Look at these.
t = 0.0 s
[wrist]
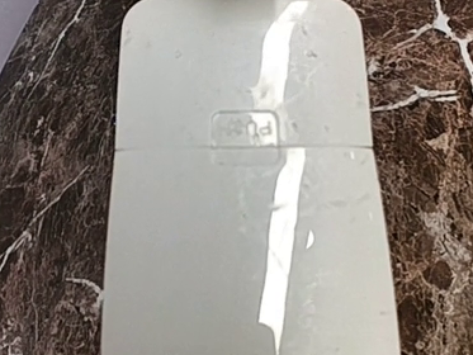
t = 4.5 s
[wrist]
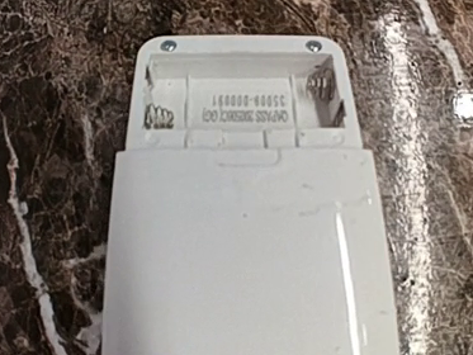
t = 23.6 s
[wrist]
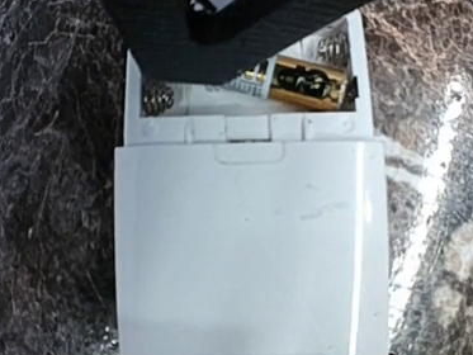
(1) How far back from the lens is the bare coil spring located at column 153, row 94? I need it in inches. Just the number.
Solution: 3.6
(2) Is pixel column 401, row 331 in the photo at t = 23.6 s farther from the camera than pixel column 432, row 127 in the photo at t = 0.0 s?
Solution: no
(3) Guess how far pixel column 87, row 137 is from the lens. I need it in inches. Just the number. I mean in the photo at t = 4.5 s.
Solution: 5.8
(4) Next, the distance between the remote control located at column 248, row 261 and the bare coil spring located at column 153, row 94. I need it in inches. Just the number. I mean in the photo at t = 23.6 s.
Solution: 1.6
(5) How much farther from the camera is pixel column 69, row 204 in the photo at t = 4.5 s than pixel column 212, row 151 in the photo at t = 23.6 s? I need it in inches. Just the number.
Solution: 2.4
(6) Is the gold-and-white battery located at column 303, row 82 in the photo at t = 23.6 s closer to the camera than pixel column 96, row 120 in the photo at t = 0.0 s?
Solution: yes
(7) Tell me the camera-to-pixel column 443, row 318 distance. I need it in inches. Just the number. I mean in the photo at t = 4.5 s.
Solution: 5.2
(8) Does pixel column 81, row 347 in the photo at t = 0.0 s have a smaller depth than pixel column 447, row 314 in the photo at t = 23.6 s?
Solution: no
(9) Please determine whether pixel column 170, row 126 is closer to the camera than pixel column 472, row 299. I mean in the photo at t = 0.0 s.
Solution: yes
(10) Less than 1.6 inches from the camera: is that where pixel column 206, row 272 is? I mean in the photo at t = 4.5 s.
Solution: no
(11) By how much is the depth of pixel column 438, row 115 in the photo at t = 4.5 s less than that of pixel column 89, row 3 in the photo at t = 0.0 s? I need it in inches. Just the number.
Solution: 15.9
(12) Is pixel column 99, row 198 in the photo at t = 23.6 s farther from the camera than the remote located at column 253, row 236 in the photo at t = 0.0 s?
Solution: yes
